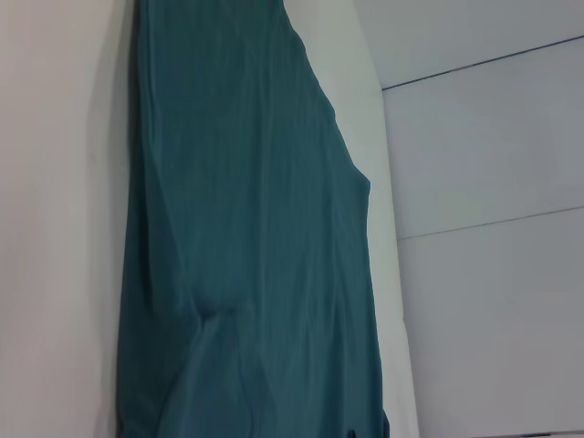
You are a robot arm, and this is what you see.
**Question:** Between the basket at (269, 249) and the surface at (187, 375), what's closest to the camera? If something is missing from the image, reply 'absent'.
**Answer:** absent

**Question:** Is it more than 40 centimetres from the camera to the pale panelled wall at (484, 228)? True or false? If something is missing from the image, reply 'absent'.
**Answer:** True

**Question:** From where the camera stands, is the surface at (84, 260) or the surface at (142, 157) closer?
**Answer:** The surface at (84, 260)

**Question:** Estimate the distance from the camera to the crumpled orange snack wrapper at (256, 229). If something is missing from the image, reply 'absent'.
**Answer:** absent

